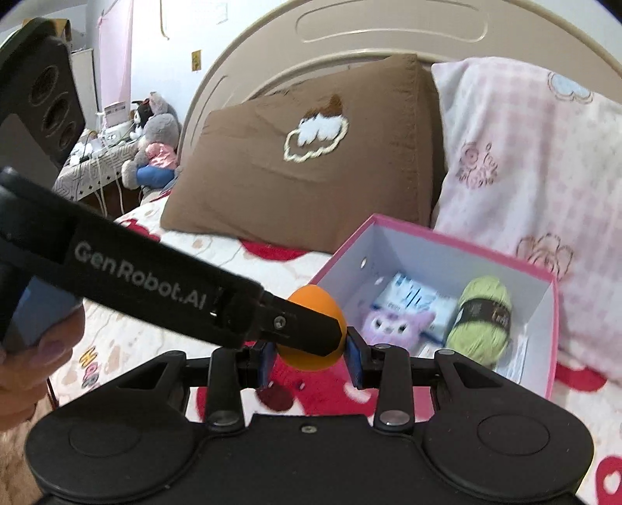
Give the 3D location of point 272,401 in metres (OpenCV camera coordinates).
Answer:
(-0.045, 0.166, 0.332)

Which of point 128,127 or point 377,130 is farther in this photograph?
point 128,127

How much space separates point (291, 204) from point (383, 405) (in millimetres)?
523

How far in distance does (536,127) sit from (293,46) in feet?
1.846

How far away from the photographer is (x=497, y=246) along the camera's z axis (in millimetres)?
390

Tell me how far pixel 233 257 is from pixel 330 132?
12.72 inches

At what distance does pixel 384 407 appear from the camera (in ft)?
0.221

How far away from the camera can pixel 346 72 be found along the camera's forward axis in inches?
19.92

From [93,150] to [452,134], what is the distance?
145.2cm

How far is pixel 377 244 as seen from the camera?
45.8 cm

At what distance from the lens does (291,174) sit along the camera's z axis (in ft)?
1.834

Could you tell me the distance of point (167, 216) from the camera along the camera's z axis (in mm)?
730

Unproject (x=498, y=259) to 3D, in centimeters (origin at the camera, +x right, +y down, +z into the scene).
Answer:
(27.0, -1.3, 34.7)

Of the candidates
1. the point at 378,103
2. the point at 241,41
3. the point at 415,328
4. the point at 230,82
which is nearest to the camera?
the point at 415,328

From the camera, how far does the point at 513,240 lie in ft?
1.198

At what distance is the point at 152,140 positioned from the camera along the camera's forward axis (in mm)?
1074

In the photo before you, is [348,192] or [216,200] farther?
[216,200]

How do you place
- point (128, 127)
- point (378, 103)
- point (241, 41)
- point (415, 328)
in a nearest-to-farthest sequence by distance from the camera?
point (415, 328)
point (378, 103)
point (241, 41)
point (128, 127)

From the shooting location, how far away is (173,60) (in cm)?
97.4

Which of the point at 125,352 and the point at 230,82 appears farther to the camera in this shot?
the point at 230,82

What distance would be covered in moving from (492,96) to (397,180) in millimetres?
221

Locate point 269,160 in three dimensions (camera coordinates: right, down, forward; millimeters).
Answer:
(-85, -234, 597)

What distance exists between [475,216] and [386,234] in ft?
0.502
